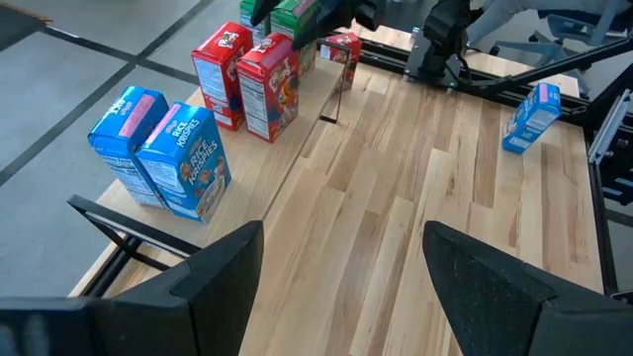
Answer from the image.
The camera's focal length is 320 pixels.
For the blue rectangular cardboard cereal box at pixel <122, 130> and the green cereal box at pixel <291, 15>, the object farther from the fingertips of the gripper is the green cereal box.
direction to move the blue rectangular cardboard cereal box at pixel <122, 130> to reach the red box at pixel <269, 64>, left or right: right
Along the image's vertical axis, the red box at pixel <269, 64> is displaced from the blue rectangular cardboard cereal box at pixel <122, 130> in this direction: up.
